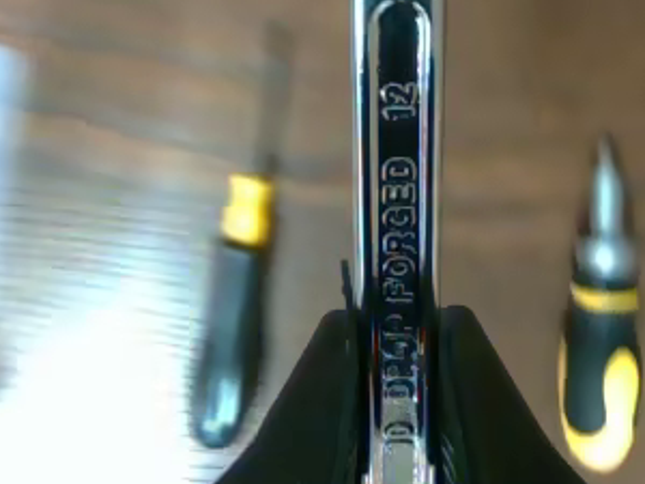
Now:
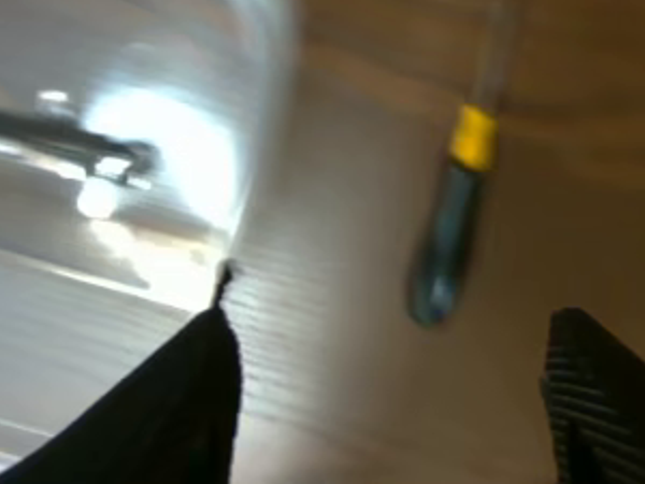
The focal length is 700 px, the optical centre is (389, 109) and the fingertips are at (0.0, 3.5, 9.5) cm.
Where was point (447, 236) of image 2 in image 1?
[228, 329]
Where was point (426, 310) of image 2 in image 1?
[215, 424]
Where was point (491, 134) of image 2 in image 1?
[267, 202]
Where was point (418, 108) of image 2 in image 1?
[181, 181]
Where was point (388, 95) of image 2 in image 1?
[144, 168]
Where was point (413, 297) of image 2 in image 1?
[199, 409]
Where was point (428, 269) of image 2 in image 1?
[211, 372]
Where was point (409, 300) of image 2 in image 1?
[194, 412]
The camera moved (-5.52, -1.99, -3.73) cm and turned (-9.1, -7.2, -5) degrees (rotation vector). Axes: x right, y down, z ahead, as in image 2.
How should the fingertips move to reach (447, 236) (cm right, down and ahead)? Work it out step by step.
Same point in image 1: (228, 329)
Lens distortion: small
With the camera's turn undone = (228, 329) rotated by (9.1, 7.2, 5) degrees = (310, 198)
Shift in x = 310 - 447 = -137 px
Pixels from centre = 310 - 389 = -79 px
Depth = (focal length * move right - pixels from centre * move ahead) / shift = (700 * (-5.52) - (-79) * (-3.73)) / (-137) = (-3864 - 294.67) / (-137) = -4158.67 / (-137) = 30.4 cm
Right of the camera = (x - centre x) * depth / focal length = (447 - 389) * 30.4 / 700 = 2.5 cm
Down from the camera = (y - centre y) * depth / focal length = (236 - 109) * 30.4 / 700 = 5.5 cm
From the fingertips = (right, down, depth) - fingertips = (2.5, 5.5, 30.4) - (0.0, 3.5, 9.5) = (2.5, 2.0, 20.9) cm
Would the fingertips close on that exact spot? no
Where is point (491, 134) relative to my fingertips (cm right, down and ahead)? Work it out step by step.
Same point in image 1: (267, 202)
Lens distortion: small
With the camera's turn undone = (267, 202) rotated by (9.1, 7.2, 5) degrees = (354, 83)
Shift in x = 354 - 491 = -137 px
Pixels from centre = 354 - 389 = -35 px
Depth = (focal length * move right - pixels from centre * move ahead) / shift = (700 * (-5.52) - (-35) * (-3.73)) / (-137) = (-3864 - 130.55) / (-137) = -3994.55 / (-137) = 29.2 cm
Right of the camera = (x - centre x) * depth / focal length = (491 - 389) * 29.2 / 700 = 4.3 cm
Down from the camera = (y - centre y) * depth / focal length = (134 - 109) * 29.2 / 700 = 1.0 cm
From the fingertips = (right, down, depth) - fingertips = (4.3, 1.0, 29.2) - (0.0, 3.5, 9.5) = (4.3, -2.5, 19.7) cm
Would the fingertips close on that exact spot? no
